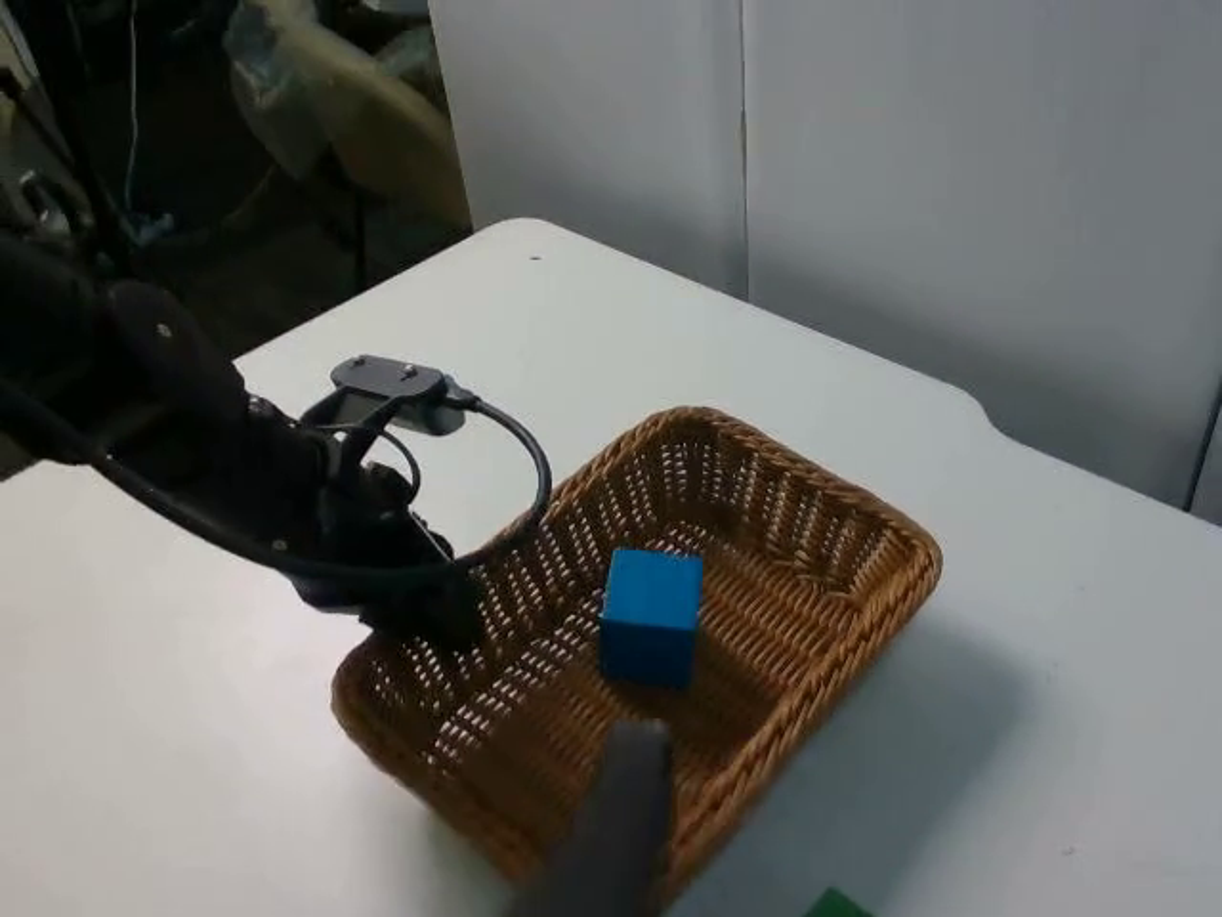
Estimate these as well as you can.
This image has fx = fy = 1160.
**Along whichever side is longest, how long is the blue cube seen at <653, 614>? Report lengths in millimeters.**
Approximately 74 millimetres.

**Hey, how wide's the blue cube seen at <653, 614>? Report lengths in millimeters.**
Approximately 52 millimetres.

**what depth is the blue cube seen at <653, 614> at
Report lengths in millimeters.**
Approximately 614 millimetres.

**how far away is the basket seen at <841, 554> from the camera in this shot
Report lengths in millimeters.**
Approximately 680 millimetres.

